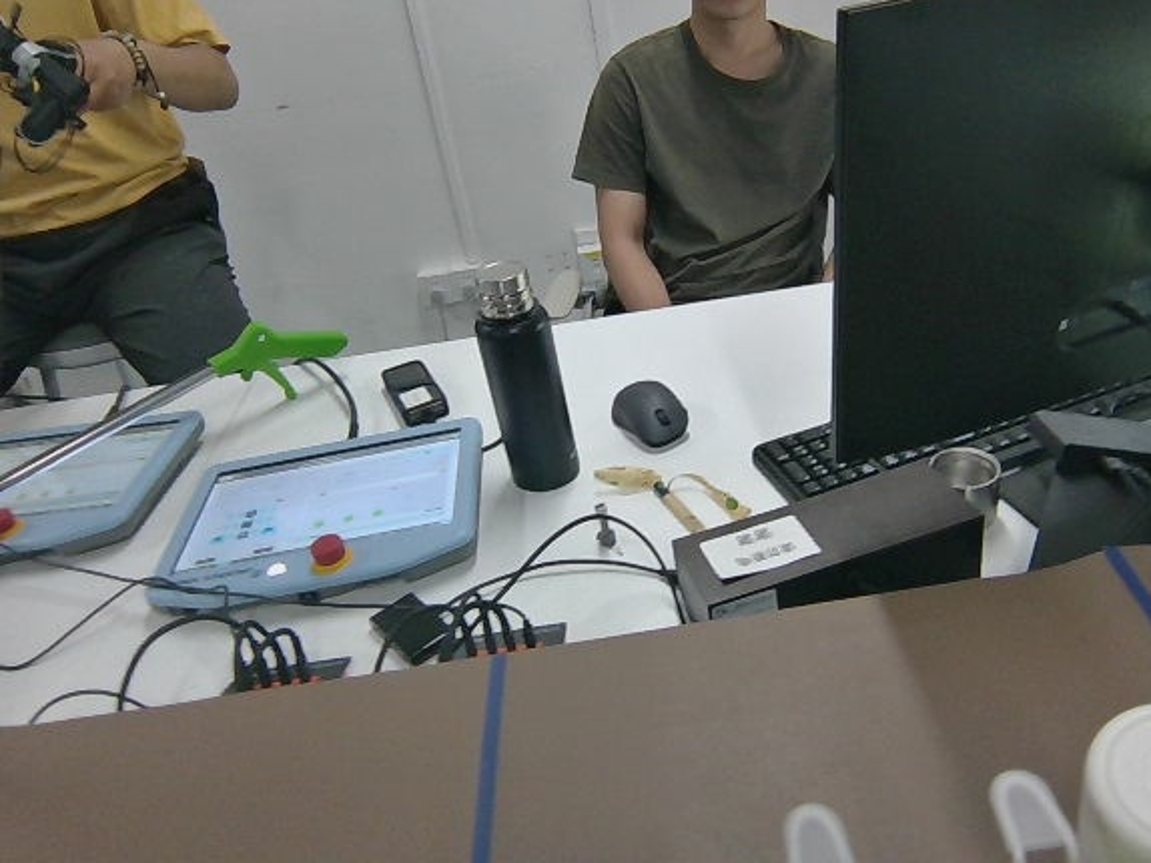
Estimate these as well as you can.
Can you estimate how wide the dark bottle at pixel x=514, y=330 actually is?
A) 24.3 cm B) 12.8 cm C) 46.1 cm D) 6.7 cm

D)

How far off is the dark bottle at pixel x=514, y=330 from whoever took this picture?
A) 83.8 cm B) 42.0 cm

A)

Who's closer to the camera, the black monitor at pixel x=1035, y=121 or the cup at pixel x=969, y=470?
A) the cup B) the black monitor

B)

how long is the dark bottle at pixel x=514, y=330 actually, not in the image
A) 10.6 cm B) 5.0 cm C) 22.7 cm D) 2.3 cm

C)

